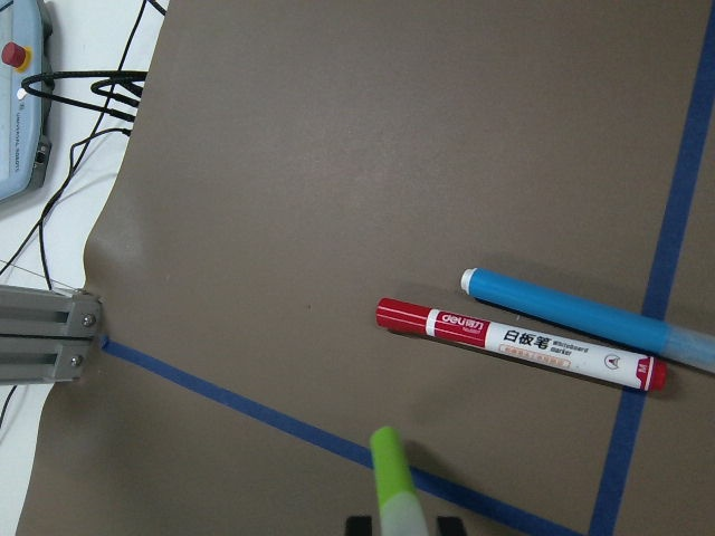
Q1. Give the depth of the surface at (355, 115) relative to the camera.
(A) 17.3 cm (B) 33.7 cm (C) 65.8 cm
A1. B

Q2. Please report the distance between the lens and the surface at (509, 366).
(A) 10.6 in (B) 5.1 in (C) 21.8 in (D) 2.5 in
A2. A

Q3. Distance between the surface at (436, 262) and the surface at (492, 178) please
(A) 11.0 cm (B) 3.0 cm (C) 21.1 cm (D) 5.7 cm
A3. D

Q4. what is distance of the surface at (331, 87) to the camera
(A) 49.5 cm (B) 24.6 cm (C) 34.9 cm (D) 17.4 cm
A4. C

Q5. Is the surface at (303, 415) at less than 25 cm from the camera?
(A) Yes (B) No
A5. B

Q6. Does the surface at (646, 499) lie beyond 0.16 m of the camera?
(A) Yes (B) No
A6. A

